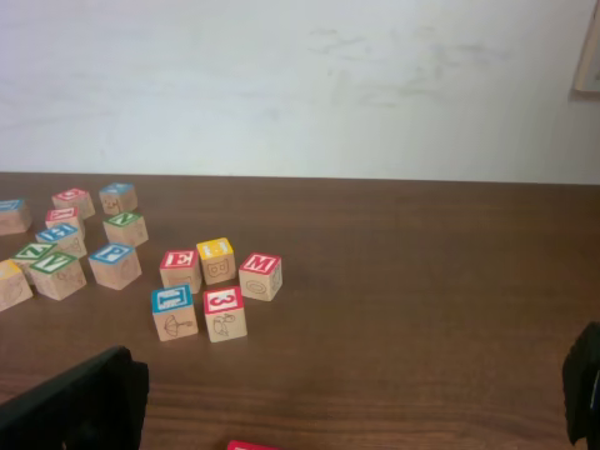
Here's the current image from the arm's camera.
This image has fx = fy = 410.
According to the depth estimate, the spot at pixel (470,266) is 42 cm from the camera.
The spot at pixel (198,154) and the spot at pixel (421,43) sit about 36 cm from each other.
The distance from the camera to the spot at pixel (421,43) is 52 cm.
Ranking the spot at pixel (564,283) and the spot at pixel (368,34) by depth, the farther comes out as the spot at pixel (368,34).
